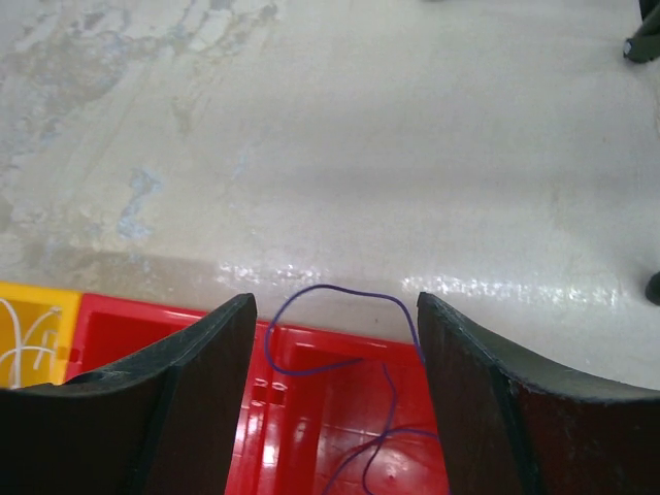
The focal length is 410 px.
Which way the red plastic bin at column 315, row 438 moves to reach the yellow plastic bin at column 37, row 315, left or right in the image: left.
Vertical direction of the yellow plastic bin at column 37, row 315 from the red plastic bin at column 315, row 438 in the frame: up
